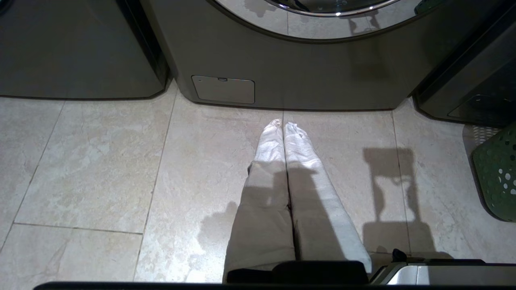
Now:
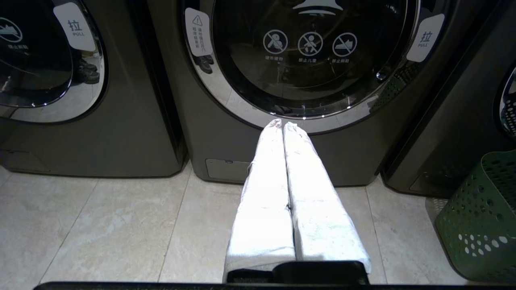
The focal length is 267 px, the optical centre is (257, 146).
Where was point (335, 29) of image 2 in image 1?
out of view
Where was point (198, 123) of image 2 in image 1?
[175, 24]
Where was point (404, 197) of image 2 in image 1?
[437, 124]
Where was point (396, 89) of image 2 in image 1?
out of view
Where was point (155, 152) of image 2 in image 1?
[124, 67]
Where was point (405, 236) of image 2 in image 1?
[434, 171]
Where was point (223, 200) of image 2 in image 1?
[218, 127]
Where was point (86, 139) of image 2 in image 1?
[25, 48]
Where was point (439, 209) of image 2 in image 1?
[479, 139]
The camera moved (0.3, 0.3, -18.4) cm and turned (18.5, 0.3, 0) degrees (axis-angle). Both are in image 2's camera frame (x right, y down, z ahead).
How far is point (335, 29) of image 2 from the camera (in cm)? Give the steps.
Match in image 1: out of view, so can't triangulate
Estimated depth ≈ 53.5 cm
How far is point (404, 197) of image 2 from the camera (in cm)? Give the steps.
Match in image 1: (437, 124)
Lens distortion: small
With the camera's turn undone = (437, 124) rotated by (-18.5, -0.3, 0) degrees = (440, 211)
Shift in x = 440 − 404 = 36 px
Pixels from centre = 440 − 257 = 183 px
Depth = (focal length × move right − pixels from centre × move ahead) ÷ shift = (267 × 0.3 − 183 × (-18.4)) ÷ 36 = (80.1 − (-3367.2)) ÷ 36 = 3447.3 ÷ 36 = 95.8 cm
